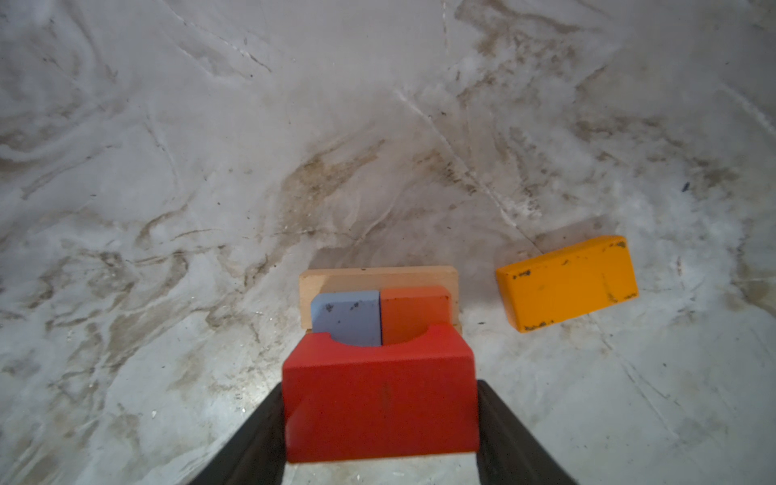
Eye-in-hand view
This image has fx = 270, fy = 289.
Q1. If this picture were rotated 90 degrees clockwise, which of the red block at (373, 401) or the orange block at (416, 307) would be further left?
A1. The red block

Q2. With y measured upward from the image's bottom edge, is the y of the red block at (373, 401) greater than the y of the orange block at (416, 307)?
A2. No

